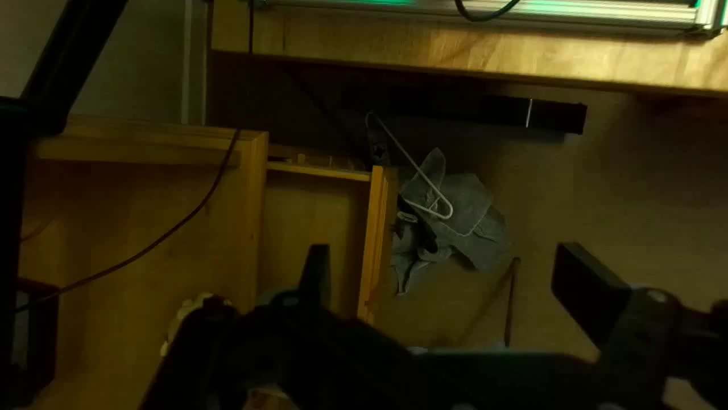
Operator: How far off is the surface at column 384, row 149 from whoever took this picture? In metres, please.
Robot: Approx. 1.138 m.
Operator: Distance, the surface at column 679, row 220 to the surface at column 384, row 149? In metres, please.
Robot: Approx. 0.753 m.
Operator: what is distance between the surface at column 164, row 78 and the surface at column 534, row 357
In metres, please.
Robot: Approx. 1.088 m.
Operator: Find out if the surface at column 276, row 159 is farther than 0.9 m from the camera
Answer yes or no.
Robot: No.
Operator: What's the camera depth reading for the surface at column 164, row 78? In metres, please.
Robot: Approx. 0.991 m.
Operator: How far are the surface at column 504, row 236 and the surface at column 127, row 237 from each other? In metres, please.
Robot: Approx. 0.809 m.
Operator: closer to camera: the surface at column 534, row 357 or the surface at column 504, row 236?
Robot: The surface at column 534, row 357.
Operator: Can you tell me which is farther away, the surface at column 679, row 220 or the surface at column 127, row 237?
Robot: The surface at column 679, row 220.
